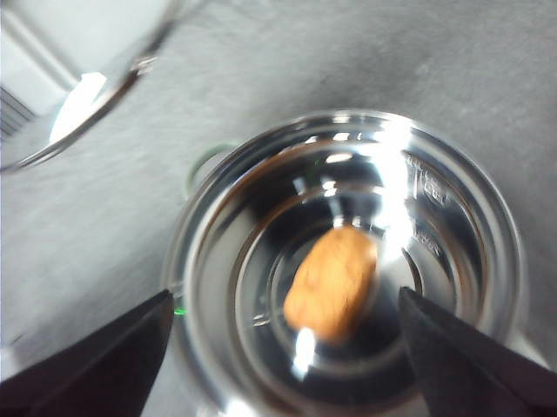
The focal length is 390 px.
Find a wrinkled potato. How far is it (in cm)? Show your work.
Location: (325, 297)
Opposite edges: (312, 329), (355, 228)
Span in the image = sqrt((355 - 312)**2 + (329 - 228)**2) = 110 px
Actual span ~ 8.6 cm
Distance = focal length * actual span / span in the image = 390 * 8.6 / 110 = 30.5 cm
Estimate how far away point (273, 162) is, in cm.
33.5
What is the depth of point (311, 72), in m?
0.53
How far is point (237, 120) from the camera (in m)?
0.53
